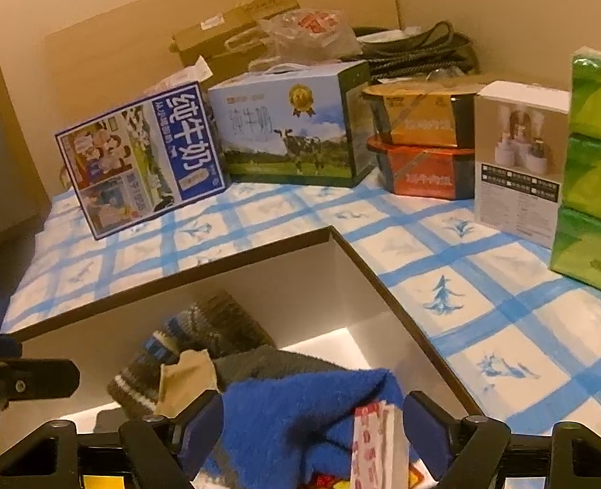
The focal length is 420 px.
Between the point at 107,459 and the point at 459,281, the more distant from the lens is the point at 459,281.
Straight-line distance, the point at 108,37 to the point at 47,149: 481 millimeters.
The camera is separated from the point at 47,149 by 1393 millimeters.
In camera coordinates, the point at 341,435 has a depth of 279 millimeters.
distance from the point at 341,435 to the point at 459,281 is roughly 247 millimeters
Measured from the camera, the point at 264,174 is 803 millimeters away.
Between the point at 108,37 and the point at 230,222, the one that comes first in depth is the point at 230,222.
